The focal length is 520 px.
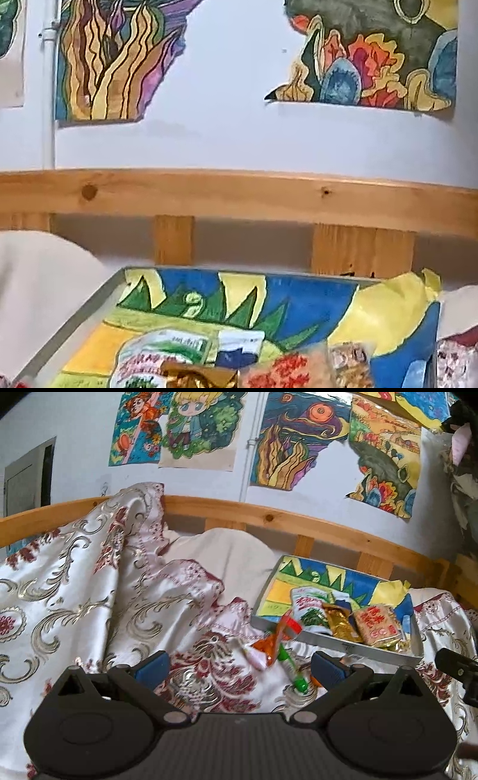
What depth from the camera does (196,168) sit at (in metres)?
0.611

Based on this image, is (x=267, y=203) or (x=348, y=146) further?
(x=348, y=146)

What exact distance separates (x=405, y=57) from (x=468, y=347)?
1.206ft

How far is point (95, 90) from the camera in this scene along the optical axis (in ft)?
2.224

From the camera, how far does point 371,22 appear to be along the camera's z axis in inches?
24.34

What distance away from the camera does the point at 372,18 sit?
2.026ft

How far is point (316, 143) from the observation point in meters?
0.647

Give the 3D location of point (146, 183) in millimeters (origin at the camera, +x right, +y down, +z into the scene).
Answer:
(-108, -14, 612)

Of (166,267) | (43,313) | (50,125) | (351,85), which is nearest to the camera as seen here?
(43,313)

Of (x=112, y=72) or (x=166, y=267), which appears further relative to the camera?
(x=112, y=72)

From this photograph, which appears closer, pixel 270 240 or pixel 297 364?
pixel 297 364

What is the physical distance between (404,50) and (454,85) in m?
0.076

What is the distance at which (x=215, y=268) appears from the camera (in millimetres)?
572

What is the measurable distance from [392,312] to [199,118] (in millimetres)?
341

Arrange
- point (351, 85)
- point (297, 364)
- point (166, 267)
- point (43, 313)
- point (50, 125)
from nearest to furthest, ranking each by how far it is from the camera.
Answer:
point (297, 364)
point (43, 313)
point (166, 267)
point (351, 85)
point (50, 125)

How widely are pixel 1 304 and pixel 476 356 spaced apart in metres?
0.490

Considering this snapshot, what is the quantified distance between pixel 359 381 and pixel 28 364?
0.297 metres

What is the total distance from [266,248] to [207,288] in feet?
0.301

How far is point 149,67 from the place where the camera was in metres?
0.666

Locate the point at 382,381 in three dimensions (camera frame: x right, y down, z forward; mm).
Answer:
(122, 154, 405)

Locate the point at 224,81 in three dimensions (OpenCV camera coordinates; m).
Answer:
(-0.018, -0.145, 0.656)

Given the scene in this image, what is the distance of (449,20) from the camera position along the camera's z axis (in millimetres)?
601

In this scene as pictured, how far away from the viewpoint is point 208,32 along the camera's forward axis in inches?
25.64
